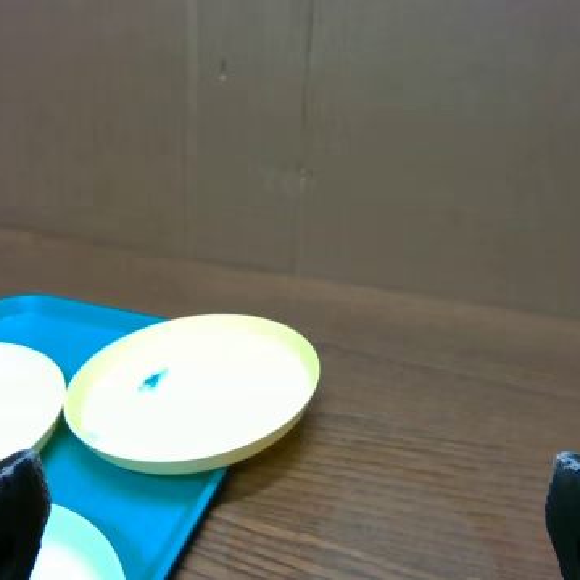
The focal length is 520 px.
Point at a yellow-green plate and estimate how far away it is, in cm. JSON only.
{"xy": [194, 392], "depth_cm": 41.0}
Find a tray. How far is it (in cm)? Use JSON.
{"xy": [144, 508], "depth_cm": 31.2}
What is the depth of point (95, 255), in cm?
68.2
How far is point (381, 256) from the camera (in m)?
0.620
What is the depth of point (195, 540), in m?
0.298
